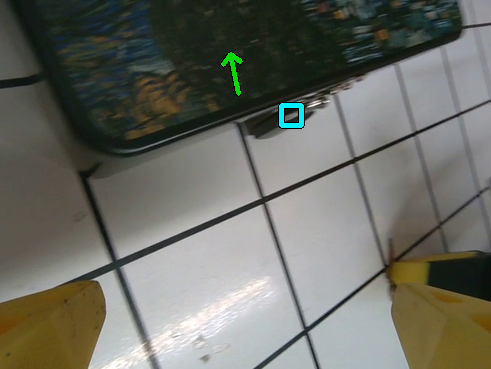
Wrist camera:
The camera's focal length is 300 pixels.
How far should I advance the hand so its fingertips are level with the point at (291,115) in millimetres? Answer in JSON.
{"result_mm": 102}

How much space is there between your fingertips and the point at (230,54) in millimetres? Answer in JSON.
{"result_mm": 80}

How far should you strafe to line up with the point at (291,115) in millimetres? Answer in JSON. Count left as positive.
{"left_mm": -25}

